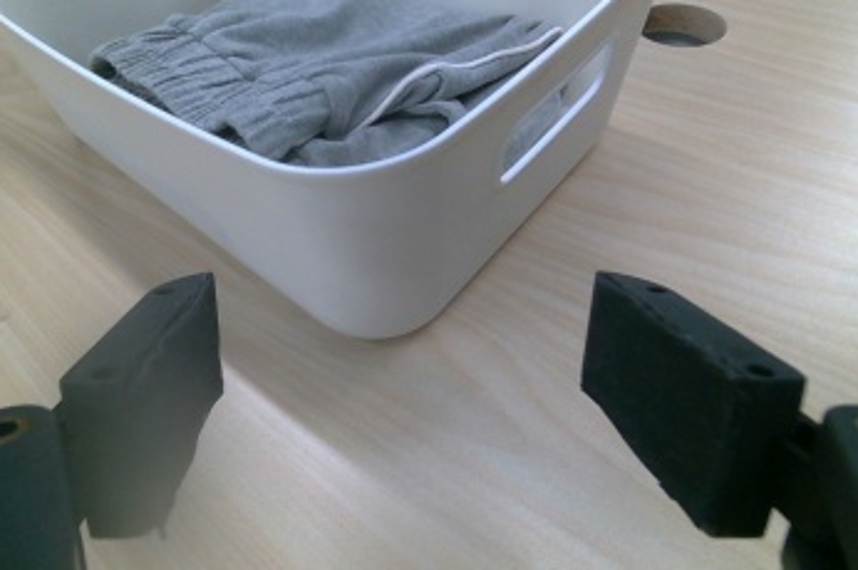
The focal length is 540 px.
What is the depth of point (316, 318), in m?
0.218
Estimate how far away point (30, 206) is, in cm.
28.0
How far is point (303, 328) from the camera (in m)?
0.215
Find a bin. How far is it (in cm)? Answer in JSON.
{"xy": [328, 246], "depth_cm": 15.6}
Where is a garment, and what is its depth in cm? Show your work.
Location: (328, 60)
Endpoints: (104, 46), (473, 93)
Apparent size = sqrt((473 - 104)**2 + (93 - 46)**2) = 372 px
Real size ~ 17.5 cm
Distance = focal length * real size / apparent size = 540 * 17.5 / 372 = 25.4 cm
